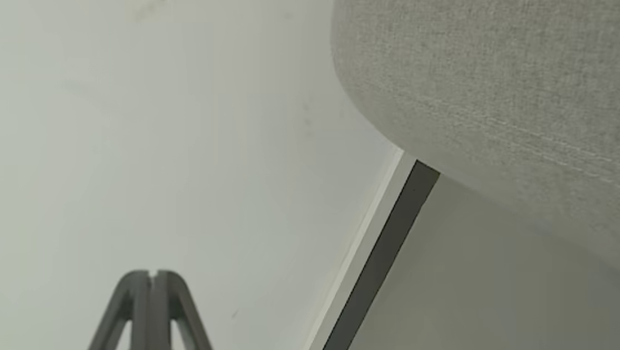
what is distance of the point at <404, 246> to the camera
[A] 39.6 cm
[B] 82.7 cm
B
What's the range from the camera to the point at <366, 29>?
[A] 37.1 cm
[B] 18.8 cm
A
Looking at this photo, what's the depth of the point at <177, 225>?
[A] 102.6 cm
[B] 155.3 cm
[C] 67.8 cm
C
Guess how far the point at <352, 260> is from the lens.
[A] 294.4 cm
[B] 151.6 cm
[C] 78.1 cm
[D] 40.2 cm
C
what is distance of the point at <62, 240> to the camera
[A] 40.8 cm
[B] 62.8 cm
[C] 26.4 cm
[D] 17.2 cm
B
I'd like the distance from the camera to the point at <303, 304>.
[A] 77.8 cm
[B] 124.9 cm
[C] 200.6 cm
A
